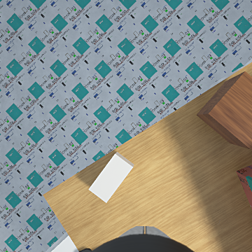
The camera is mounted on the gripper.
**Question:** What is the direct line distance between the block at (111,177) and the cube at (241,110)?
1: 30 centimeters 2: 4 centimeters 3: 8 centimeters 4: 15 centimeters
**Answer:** 4

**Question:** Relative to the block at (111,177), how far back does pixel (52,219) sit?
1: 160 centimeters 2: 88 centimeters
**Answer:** 2

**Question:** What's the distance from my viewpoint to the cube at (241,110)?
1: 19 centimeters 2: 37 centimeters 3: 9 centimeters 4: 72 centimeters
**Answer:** 1

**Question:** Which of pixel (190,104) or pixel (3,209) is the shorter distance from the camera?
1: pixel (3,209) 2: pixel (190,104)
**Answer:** 2

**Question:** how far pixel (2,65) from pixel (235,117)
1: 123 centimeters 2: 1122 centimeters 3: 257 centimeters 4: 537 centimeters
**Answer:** 1

